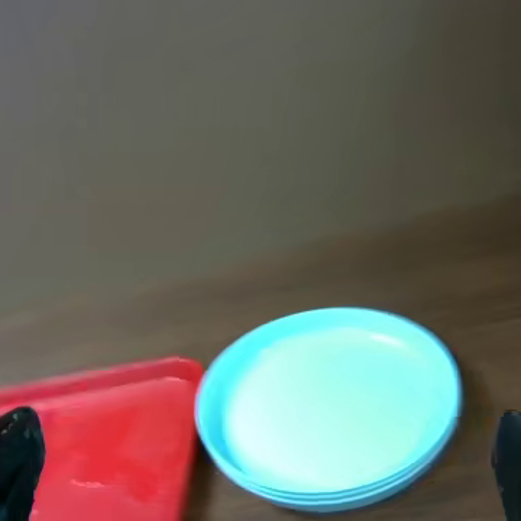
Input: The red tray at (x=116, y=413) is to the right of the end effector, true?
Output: No
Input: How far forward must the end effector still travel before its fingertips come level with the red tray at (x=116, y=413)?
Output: 0.24 m
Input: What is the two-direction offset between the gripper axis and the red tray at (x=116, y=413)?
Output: Left 0.13 m and down 0.22 m
